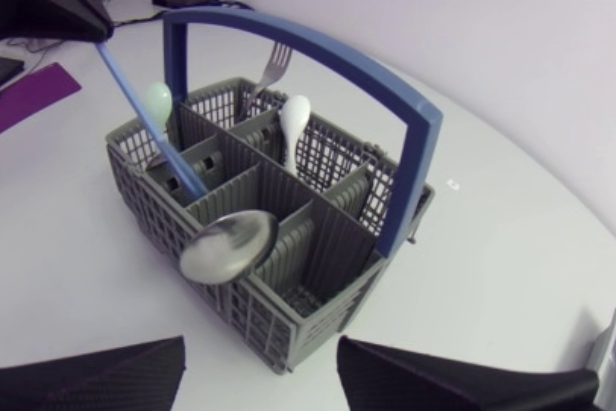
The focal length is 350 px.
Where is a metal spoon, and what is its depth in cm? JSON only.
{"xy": [229, 247], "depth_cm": 13.7}
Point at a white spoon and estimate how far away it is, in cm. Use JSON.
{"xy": [295, 112], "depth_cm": 27.3}
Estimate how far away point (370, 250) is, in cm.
20.2
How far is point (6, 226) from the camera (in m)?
0.339
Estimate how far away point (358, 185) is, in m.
0.252
